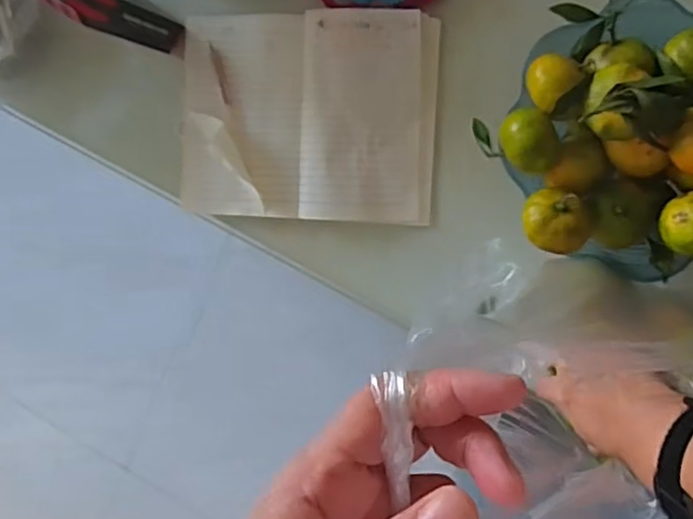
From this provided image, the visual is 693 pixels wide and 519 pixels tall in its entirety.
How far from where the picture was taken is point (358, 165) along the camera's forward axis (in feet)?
2.10

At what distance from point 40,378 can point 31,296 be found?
0.547 ft

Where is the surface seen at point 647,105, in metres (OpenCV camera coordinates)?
(0.206, -0.106, 0.432)

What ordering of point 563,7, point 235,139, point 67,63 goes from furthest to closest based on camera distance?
point 67,63
point 235,139
point 563,7

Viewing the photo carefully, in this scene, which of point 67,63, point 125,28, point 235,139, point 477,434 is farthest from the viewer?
point 67,63

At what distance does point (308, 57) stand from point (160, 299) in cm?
80.9

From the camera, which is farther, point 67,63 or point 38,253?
point 38,253

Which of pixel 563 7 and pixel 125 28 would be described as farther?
pixel 125 28

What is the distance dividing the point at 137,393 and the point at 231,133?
2.825 feet

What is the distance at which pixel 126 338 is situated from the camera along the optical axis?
1.37m

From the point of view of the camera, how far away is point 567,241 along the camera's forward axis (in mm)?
506

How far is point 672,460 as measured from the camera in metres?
0.38

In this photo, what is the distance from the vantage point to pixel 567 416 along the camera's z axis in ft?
1.69

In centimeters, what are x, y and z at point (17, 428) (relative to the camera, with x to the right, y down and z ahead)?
(-63.2, 33.0, 145.3)

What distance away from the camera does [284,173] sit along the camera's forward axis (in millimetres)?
674

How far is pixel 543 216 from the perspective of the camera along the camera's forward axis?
0.51m

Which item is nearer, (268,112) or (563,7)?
(563,7)

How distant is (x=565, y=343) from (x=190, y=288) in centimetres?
91.3

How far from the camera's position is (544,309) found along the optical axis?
0.53 meters

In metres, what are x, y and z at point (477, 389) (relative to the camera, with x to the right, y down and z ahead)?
(0.043, 0.042, 0.214)

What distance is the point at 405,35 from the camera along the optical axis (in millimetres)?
616

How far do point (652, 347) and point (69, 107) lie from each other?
0.68m

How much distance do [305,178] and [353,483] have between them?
47.3 cm
